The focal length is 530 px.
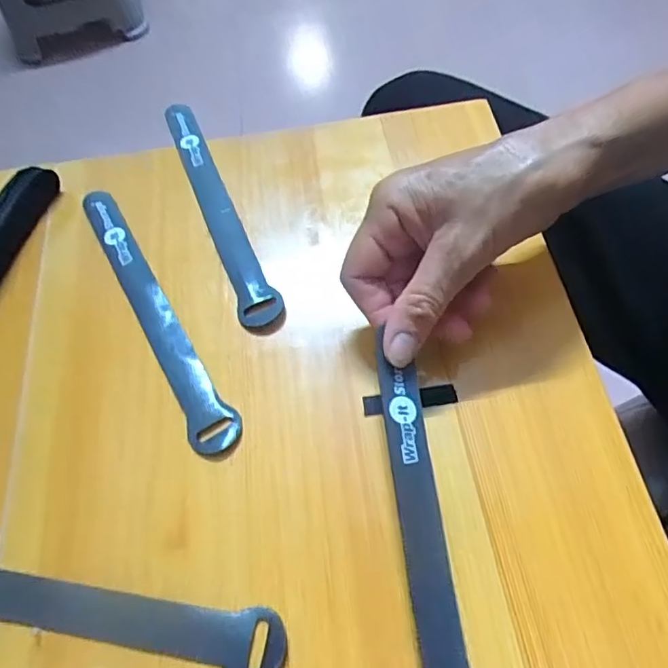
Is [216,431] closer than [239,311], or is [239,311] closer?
[216,431]

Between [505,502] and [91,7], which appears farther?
[91,7]

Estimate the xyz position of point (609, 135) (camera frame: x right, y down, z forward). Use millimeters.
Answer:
(121, -87, 235)

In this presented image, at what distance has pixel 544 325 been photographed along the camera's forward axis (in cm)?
39.5

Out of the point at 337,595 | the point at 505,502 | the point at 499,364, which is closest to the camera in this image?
the point at 337,595

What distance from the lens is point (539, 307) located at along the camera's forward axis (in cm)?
39.2

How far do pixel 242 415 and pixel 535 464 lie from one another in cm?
14.8

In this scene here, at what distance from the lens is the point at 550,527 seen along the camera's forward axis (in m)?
0.248

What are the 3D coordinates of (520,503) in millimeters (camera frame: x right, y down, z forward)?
(88, 80, 253)

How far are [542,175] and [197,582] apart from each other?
232 millimetres

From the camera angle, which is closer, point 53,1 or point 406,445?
point 406,445

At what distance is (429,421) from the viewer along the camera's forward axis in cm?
26.6

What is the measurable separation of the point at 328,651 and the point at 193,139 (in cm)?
31.7

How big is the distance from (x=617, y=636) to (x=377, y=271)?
0.187 m

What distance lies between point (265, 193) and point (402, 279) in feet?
0.599

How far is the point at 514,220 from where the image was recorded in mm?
231

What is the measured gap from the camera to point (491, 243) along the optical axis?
0.772 feet

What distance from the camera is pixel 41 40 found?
1.306m

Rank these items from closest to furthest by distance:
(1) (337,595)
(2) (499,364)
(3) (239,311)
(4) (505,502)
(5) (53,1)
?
(1) (337,595) → (4) (505,502) → (3) (239,311) → (2) (499,364) → (5) (53,1)

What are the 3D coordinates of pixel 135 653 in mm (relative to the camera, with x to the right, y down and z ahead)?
(-84, 136, 227)

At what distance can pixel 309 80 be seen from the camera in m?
2.498

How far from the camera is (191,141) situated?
367 mm
